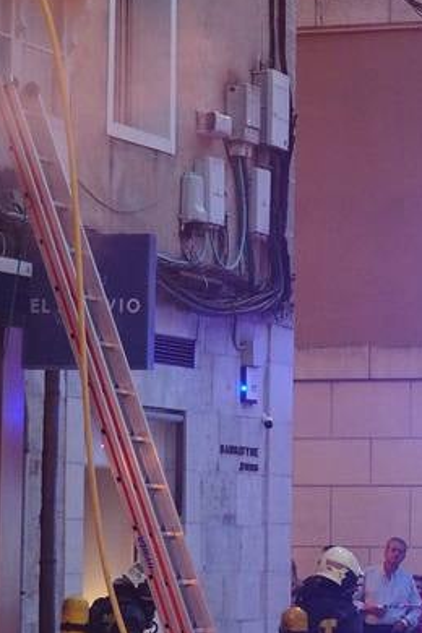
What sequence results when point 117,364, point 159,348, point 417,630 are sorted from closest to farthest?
point 117,364 < point 159,348 < point 417,630

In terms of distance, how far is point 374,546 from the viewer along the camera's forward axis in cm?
2403

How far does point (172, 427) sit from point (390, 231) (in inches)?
283

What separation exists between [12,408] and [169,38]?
11.2 ft

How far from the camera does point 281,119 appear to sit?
18.7m

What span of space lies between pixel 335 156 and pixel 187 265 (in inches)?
296

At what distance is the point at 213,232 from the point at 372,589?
5.73 meters

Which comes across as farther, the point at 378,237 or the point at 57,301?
the point at 378,237

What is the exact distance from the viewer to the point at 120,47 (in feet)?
57.5

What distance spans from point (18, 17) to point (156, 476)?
301 cm

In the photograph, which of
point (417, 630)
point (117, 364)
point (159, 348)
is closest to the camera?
point (117, 364)

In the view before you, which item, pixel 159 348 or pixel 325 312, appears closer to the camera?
pixel 159 348

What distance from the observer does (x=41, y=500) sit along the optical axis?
15688 mm

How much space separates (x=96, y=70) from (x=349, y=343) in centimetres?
833

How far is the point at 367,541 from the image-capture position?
2407 centimetres

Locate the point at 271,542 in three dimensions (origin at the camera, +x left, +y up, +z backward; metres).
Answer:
(-0.44, -1.65, -18.83)

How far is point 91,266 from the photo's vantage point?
47.9ft

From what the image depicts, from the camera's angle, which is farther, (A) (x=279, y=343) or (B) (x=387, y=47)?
(B) (x=387, y=47)

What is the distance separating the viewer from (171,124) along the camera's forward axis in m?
17.5

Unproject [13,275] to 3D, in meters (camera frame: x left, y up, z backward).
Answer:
(1.14, 0.24, -14.86)

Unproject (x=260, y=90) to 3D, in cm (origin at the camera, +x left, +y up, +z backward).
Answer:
(-36, 163, -1853)

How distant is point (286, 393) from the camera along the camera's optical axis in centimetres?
1917

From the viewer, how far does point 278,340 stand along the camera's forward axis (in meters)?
19.0
